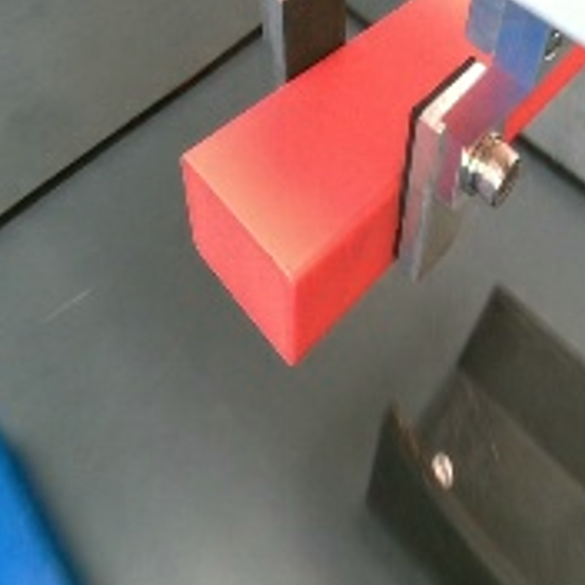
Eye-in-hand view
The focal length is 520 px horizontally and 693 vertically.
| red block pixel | (340, 177) |
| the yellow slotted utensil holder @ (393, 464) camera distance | yellow slotted utensil holder not visible |
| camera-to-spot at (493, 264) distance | 31.9 cm |
